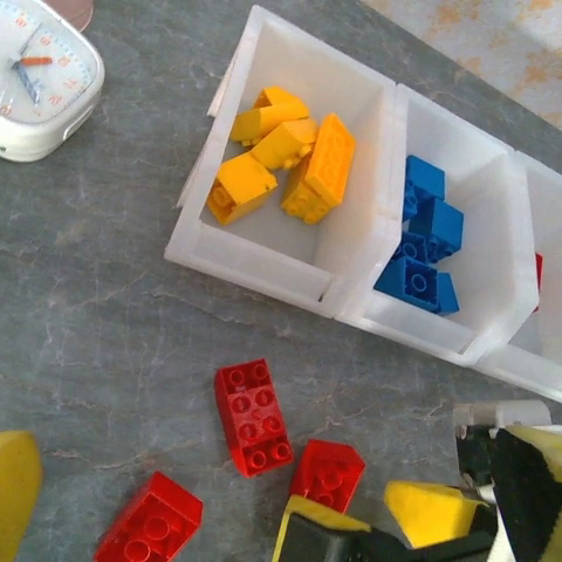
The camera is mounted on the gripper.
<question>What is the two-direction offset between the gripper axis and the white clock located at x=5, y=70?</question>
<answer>Left by 15.3 centimeters, up by 6.7 centimeters</answer>
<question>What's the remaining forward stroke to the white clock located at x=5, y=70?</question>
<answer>22.5 centimeters</answer>
